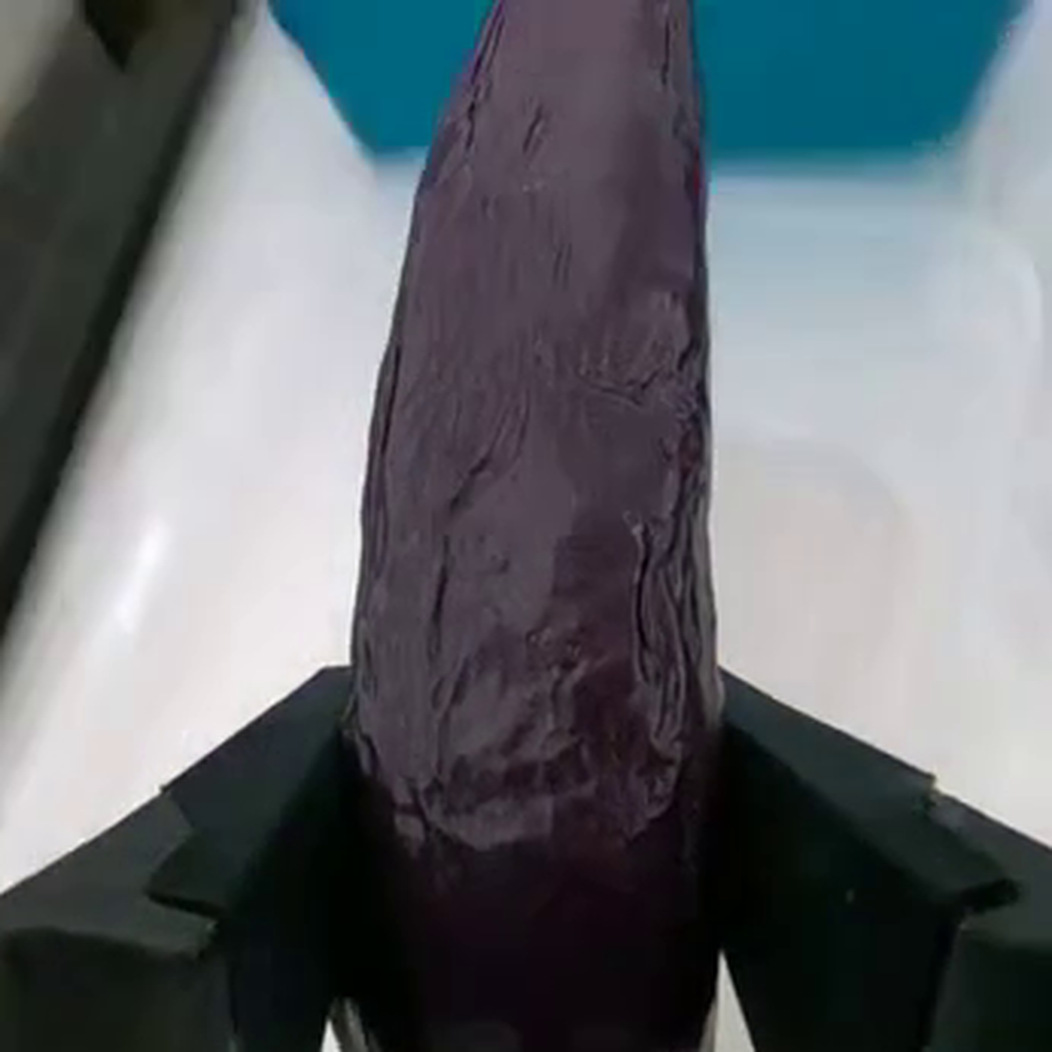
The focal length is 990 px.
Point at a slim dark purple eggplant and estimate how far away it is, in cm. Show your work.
Location: (551, 457)
Opposite edges: (363, 544), (710, 549)
Size in the image = √((710 - 363)² + (549 - 544)²) = 347 px
Actual size ≈ 2.9 cm
Depth = focal length · actual size / size in the image = 990 · 2.9 / 347 = 8.3 cm
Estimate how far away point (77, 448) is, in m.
0.270
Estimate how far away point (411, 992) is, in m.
0.080
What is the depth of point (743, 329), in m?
0.235
